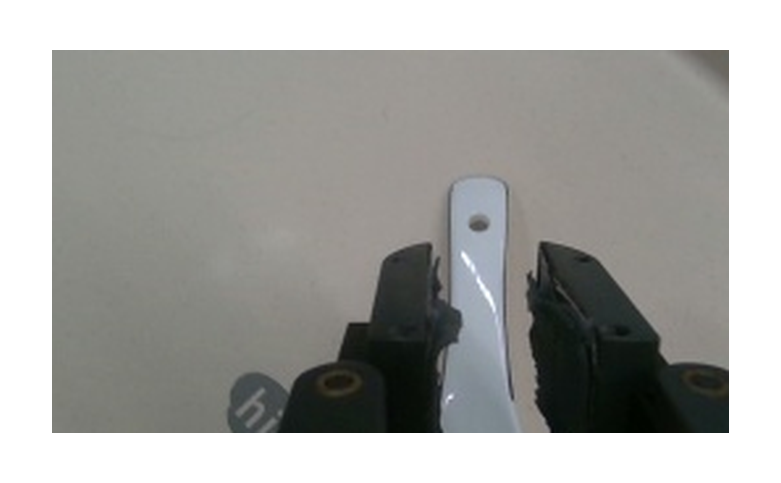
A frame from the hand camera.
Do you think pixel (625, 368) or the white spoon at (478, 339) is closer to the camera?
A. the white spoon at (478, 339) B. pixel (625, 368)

B.

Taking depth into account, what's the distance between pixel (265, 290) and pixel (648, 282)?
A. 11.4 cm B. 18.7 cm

A.

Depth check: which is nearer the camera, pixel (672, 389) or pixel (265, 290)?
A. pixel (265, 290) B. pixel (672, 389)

B.

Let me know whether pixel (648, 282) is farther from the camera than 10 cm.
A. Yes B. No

A.

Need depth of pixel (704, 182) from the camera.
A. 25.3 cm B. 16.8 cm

B.

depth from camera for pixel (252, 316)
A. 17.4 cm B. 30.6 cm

A.

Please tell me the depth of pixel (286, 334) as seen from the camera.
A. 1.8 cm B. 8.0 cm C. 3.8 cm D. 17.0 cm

D.

